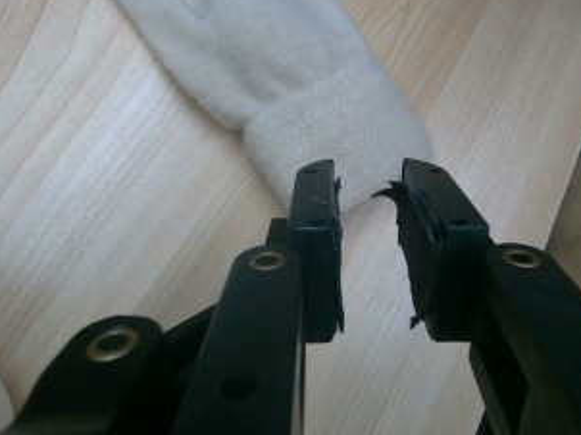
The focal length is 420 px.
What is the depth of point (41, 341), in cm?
15.1
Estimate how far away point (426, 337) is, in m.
0.182
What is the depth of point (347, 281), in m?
0.181
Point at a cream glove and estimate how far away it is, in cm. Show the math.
Location: (256, 41)
Endpoints: (206, 110), (343, 11)
Size in the image = sqrt((343 - 206)^2 + (110 - 11)^2) = 169 px
Physical size: about 7.6 cm
Depth = focal length * physical size / size in the image = 420 * 7.6 / 169 = 18.9 cm
